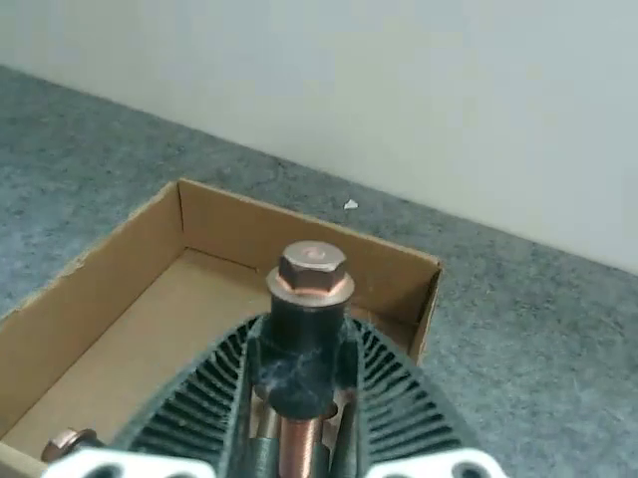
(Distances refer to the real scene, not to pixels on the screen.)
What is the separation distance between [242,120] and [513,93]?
21.0 cm

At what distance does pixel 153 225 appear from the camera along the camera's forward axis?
24.5 centimetres

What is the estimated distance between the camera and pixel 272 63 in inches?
13.24

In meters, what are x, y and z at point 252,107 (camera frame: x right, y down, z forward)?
(-0.063, -0.107, 0.365)

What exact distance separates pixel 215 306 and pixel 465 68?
0.695ft

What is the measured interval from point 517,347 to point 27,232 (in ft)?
1.003

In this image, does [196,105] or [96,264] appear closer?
[96,264]

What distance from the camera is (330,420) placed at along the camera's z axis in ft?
0.665

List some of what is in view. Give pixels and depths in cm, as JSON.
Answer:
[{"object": "sleeve", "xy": [297, 363], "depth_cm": 10.7}, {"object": "bolt", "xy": [312, 269], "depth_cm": 10.0}, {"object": "cardboard box", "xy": [120, 289], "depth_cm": 23.4}]

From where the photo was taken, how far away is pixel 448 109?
304mm

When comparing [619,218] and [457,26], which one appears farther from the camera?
[619,218]

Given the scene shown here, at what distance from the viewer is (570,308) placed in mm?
281

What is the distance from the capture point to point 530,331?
0.865 feet

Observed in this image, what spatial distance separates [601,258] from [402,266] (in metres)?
0.179

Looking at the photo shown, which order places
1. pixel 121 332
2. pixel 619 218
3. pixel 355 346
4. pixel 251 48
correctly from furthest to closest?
pixel 251 48
pixel 619 218
pixel 121 332
pixel 355 346

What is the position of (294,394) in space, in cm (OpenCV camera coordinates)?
(-0.9, 3.8, 11.0)

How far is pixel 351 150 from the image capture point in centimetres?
35.0

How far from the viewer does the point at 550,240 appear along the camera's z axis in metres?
0.328
